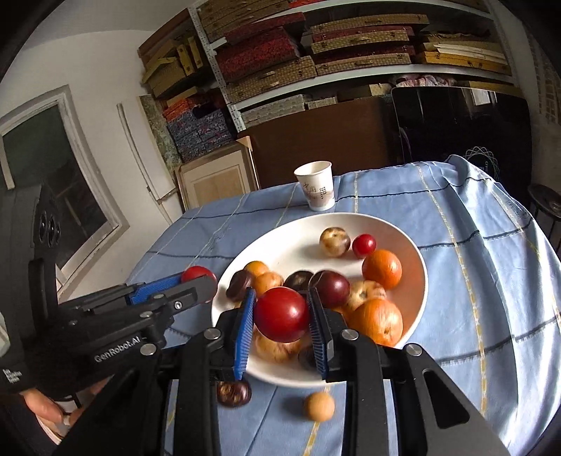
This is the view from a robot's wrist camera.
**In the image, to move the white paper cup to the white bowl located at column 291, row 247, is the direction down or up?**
down

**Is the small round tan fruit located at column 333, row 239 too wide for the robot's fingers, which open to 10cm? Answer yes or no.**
no

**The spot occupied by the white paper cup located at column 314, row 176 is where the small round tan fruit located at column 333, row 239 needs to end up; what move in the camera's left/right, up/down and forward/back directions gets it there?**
left 1.0cm, then up 11.2cm, then forward 9.2cm

